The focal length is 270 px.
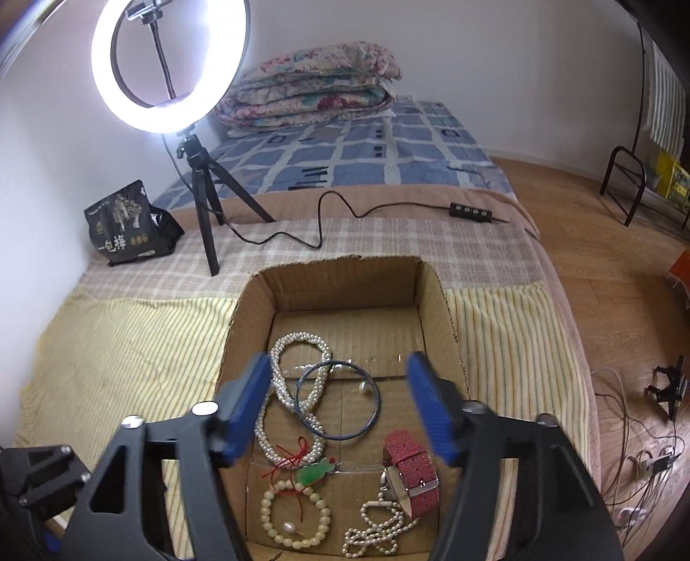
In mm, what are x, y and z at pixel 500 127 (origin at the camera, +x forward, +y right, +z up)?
(1096, 911, 904)

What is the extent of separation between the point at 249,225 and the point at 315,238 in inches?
5.28

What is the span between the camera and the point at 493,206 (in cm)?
37.6

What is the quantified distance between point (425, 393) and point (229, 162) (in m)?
0.88

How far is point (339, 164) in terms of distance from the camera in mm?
578

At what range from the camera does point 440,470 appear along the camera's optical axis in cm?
15.4

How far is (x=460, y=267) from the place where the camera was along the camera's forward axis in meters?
0.30

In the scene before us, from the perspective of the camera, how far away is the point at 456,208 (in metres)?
0.37

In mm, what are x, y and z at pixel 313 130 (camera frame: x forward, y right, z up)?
(814, -92, 548)

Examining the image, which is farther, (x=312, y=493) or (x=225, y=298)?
(x=225, y=298)

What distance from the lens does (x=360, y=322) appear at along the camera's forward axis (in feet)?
0.86

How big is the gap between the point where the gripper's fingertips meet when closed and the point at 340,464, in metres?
0.11

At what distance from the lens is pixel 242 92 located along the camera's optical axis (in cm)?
78.2

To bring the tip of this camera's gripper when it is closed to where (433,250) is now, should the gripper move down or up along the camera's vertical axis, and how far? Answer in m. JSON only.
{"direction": "up", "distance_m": 0.083}

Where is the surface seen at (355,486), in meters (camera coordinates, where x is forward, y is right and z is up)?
(0.162, 0.012, -0.153)

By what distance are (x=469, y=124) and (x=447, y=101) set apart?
7.34 inches

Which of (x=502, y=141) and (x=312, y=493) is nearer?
(x=312, y=493)

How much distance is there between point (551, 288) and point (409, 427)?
0.849ft

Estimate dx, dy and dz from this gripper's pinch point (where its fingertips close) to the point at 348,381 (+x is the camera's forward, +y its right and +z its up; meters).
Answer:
(0.095, 0.007, -0.047)

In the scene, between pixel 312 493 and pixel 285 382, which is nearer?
pixel 312 493

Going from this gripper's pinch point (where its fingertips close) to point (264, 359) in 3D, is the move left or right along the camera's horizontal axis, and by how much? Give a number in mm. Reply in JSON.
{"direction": "left", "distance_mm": 33}

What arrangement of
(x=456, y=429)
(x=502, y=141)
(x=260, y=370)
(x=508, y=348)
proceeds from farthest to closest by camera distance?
(x=502, y=141), (x=508, y=348), (x=260, y=370), (x=456, y=429)

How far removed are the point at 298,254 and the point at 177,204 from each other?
49.0 centimetres

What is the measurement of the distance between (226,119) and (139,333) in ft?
3.14

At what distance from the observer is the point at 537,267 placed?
273 mm

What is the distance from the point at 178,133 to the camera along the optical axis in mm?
258

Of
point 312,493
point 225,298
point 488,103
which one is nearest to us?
point 312,493
